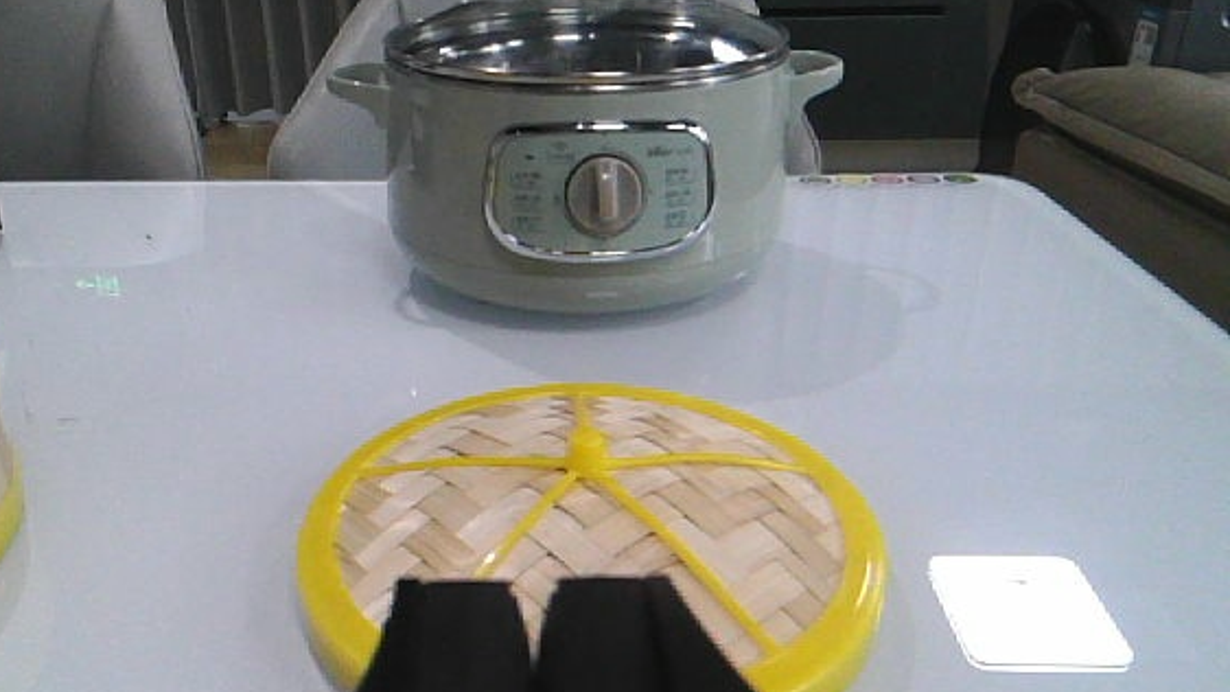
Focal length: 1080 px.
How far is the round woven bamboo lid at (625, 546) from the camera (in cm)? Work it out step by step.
True size ≈ 21.4 cm
Opposite edges: (306, 520), (882, 568)
Size in the image = √((882 − 306)² + (568 − 520)²) = 578 px
Distance from the camera = focal length × true size / size in the image = 1080 × 21.4 / 578 = 40.0 cm
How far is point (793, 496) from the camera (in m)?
0.42
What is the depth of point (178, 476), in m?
0.48
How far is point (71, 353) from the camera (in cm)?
59.9
